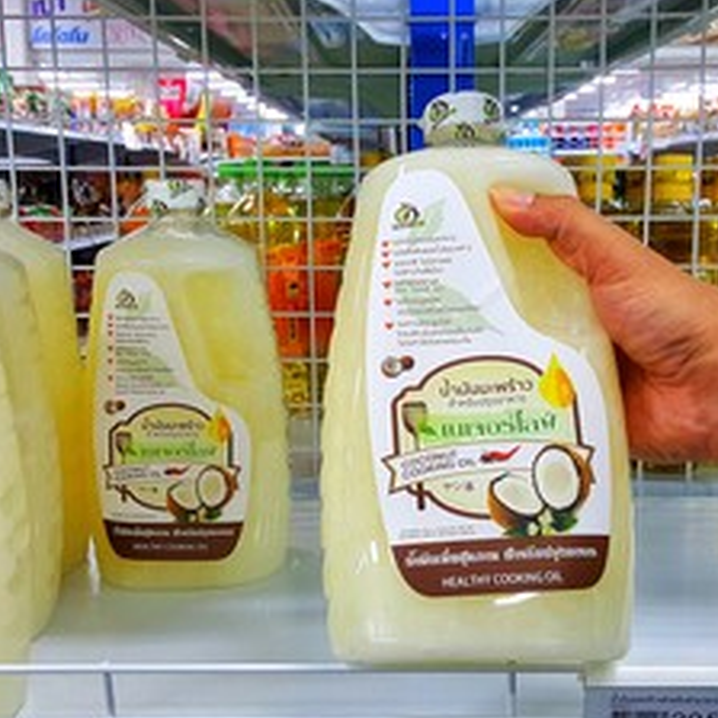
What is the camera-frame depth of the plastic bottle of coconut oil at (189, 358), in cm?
88.3
